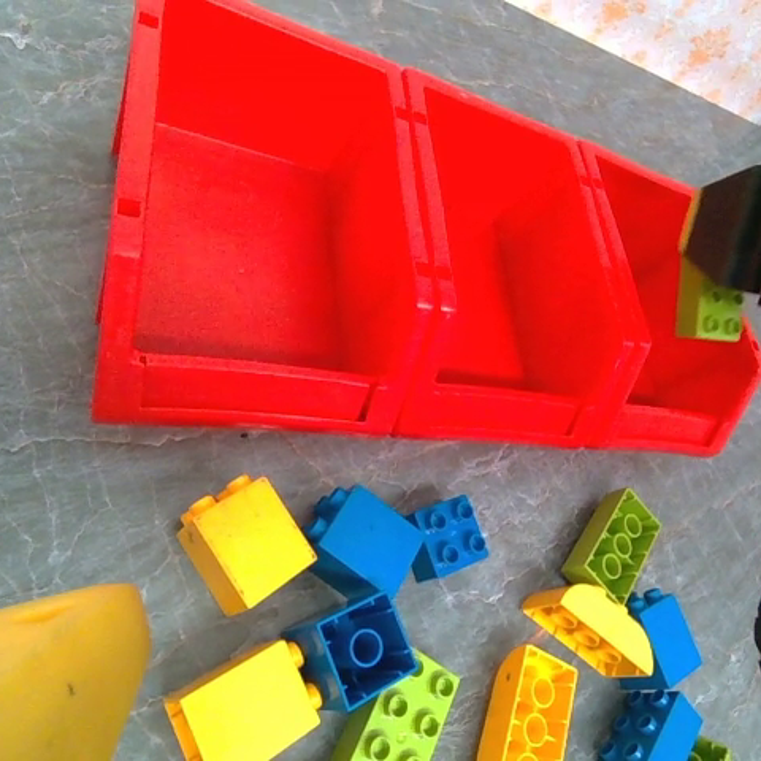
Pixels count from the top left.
Input: Which side should I shove the blue brick at 657,728 from, left or right, so it slides out of the frame across the closer side edge?
[1] left [2] right
Output: 1
Input: If a robot asked for the item further left, in the camera's view, chose wrongly, which did it take, the blue brick at 657,728 or the blue block at 452,535?
[1] the blue brick [2] the blue block
Output: 1
Input: Moving sideways, through which edge could the green brick at 608,558 leave the frame only after the longer trip: left or right?
[1] left [2] right
Output: 1
Input: Which side edge, left or right, would the green brick at 608,558 leave the frame through if it took the shortest horizontal path out?
[1] right [2] left
Output: 1
Input: If fog creeps into the image from the bottom edge, which of the blue block at 452,535 or the blue brick at 657,728 is swallowed first?
[1] the blue brick [2] the blue block
Output: 1
